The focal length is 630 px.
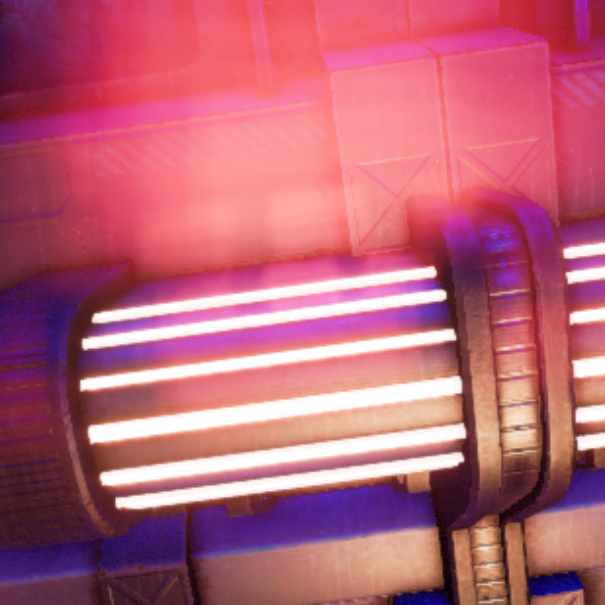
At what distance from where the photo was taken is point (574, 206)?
8.75 ft

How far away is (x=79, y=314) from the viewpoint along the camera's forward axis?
2.06m

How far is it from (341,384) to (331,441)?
197mm

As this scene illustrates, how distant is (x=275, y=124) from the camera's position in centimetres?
258

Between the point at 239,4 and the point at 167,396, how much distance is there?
1985mm

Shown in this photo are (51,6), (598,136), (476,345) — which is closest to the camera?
(476,345)

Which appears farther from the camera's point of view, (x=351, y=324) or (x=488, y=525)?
(x=488, y=525)

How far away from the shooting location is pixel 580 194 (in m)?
2.65

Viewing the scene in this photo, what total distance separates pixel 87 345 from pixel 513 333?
1.33 meters

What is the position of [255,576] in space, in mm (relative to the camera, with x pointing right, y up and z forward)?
(-224, -1298, 3111)

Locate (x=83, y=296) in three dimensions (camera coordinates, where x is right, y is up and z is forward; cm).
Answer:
(-74, 3, 213)

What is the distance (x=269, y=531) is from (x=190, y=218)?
1554 millimetres

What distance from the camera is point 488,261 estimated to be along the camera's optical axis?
6.07 ft

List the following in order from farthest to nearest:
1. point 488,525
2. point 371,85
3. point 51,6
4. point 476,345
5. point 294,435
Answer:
point 51,6, point 488,525, point 371,85, point 294,435, point 476,345

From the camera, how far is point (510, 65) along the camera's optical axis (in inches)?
94.0

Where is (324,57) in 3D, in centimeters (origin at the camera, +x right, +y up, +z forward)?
(9, 108, 268)

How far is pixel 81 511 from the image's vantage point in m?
2.01

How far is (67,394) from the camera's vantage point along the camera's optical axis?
1.91 metres

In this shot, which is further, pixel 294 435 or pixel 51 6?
pixel 51 6

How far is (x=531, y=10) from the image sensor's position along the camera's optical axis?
115 inches

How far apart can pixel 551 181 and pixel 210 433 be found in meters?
1.66

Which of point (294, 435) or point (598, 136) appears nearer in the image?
point (294, 435)

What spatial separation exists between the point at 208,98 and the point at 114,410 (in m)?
1.53
